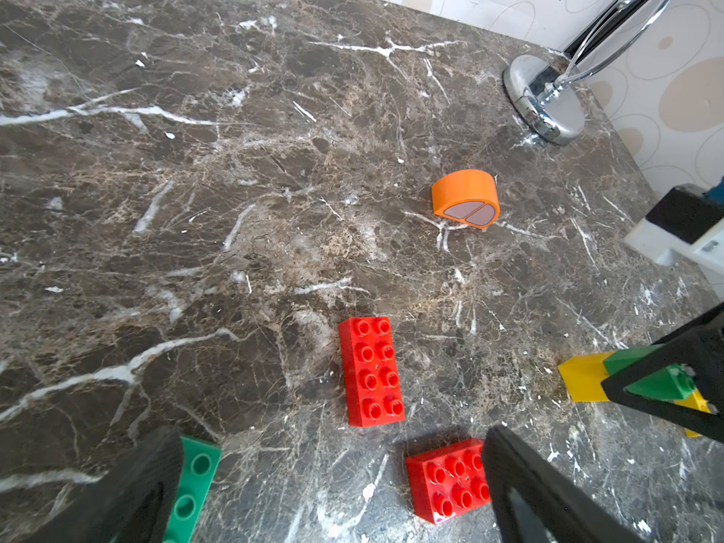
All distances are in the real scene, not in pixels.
- Straight-line distance, the point at x=130, y=126 to the point at x=538, y=88?
- 52.8 cm.
- what is distance of the point at x=417, y=508 to the camera
- 19.9 cm.
- i need the depth for the point at x=221, y=330
- 18.1 cm.
